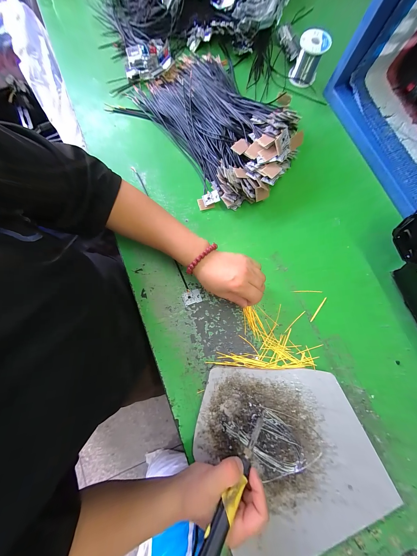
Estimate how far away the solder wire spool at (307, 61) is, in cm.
40.3
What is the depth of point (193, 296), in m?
0.33
